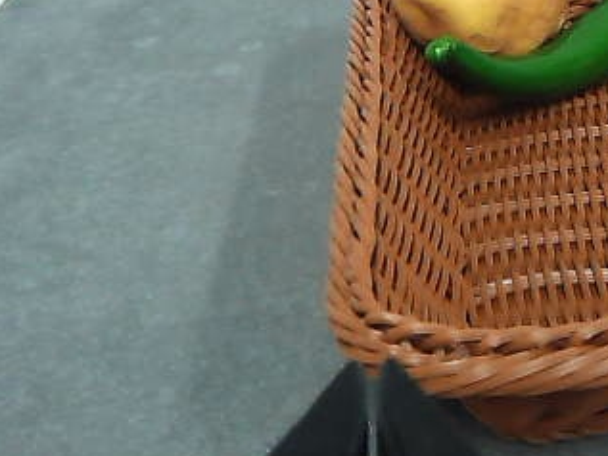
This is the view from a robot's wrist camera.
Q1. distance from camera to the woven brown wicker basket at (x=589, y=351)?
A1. 18.9 cm

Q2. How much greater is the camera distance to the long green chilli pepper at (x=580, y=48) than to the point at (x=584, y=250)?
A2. 6.1 cm

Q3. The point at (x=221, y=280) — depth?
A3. 33.7 cm

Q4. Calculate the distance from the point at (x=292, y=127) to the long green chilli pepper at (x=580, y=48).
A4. 14.0 cm

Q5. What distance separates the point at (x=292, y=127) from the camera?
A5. 42.0 cm

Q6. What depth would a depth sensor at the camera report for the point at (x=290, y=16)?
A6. 53.1 cm

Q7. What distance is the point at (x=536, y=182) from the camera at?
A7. 32.7 cm

